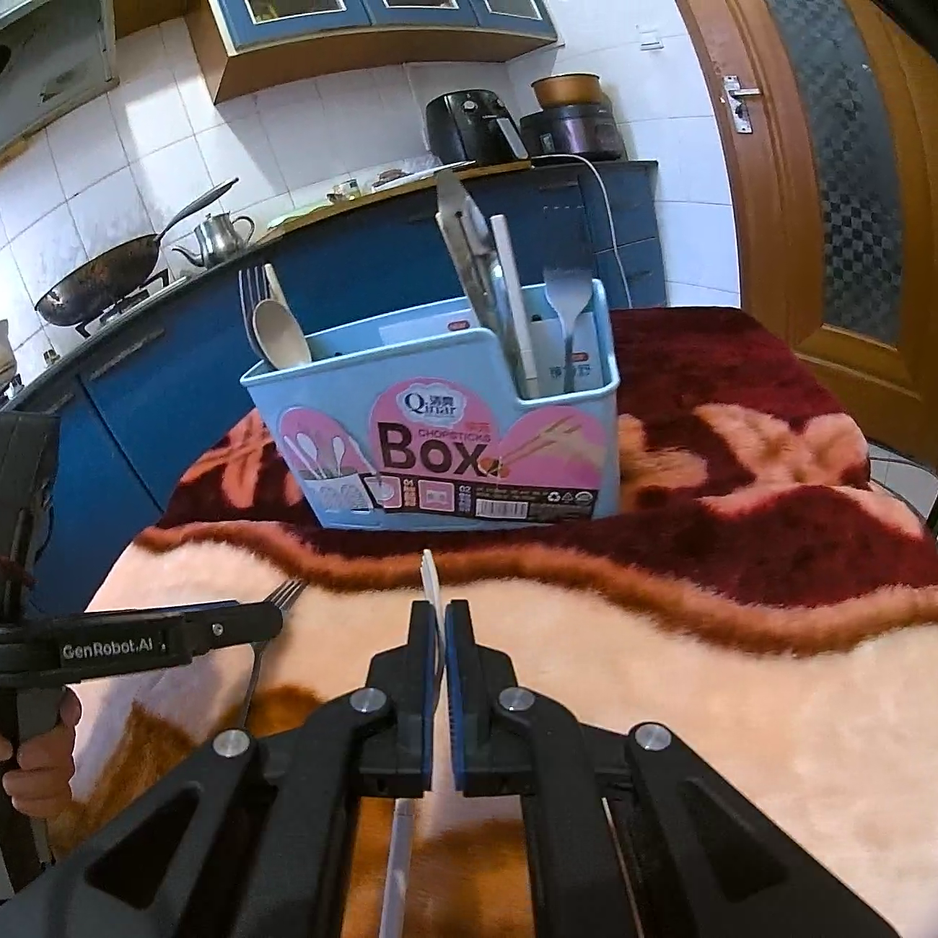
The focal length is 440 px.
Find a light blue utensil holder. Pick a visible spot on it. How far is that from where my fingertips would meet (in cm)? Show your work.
Where the fingertips would meet: pixel (438, 622), depth ≈ 12.9 cm
Light blue utensil holder: pixel (418, 431), depth ≈ 20.4 cm
Forward = object depth − fingertip depth = 20.4 − 12.9 = 7.5 cm
Right of the fingertips ≈ -0.8 cm
Down from the fingertips ≈ -6.8 cm
Distance = √(forward² + right² + down²) = √(7.5² + (-0.8)² + (-6.8)²) = 10.2 cm
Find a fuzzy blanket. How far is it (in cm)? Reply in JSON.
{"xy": [763, 604], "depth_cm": 14.3}
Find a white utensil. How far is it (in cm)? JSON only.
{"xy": [278, 333], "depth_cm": 24.0}
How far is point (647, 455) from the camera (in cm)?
24.4
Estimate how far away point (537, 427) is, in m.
0.189
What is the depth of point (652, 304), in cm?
125.3
